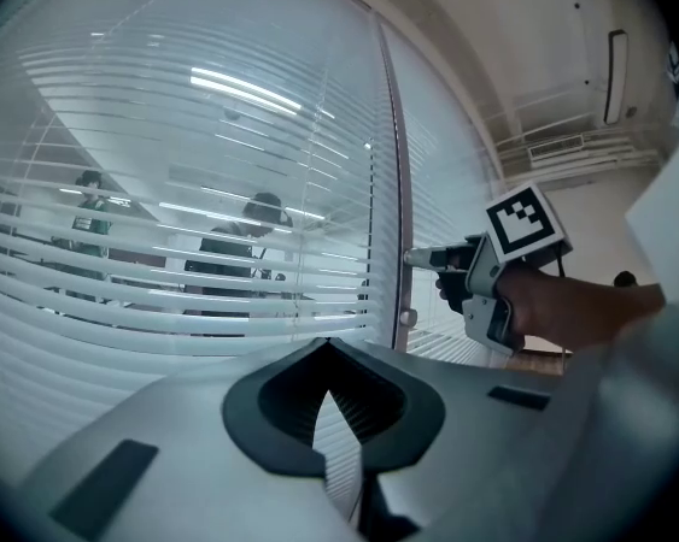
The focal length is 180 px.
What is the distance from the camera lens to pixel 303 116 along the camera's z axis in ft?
0.62

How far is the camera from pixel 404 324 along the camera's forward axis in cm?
28.4

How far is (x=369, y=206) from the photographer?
262 millimetres

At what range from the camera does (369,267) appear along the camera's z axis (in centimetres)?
26.2

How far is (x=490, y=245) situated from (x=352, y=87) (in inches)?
13.81

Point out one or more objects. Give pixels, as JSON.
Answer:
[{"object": "forearm", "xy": [579, 308]}]

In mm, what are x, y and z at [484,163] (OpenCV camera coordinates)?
(953, -671, 892)

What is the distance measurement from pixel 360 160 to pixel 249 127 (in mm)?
166

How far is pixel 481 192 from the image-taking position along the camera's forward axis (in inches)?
28.84

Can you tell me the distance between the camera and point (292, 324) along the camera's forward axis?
7.72 inches

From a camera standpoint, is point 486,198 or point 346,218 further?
point 486,198

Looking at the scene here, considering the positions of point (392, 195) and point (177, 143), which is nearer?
point (177, 143)

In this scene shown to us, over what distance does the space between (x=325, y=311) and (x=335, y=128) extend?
0.855ft

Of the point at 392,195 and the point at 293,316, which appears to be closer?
the point at 293,316

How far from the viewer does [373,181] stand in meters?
0.27

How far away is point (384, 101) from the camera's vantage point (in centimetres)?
29.1

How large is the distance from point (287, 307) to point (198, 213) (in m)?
0.13

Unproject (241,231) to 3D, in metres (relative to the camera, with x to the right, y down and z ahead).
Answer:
(-0.099, -0.039, 0.166)
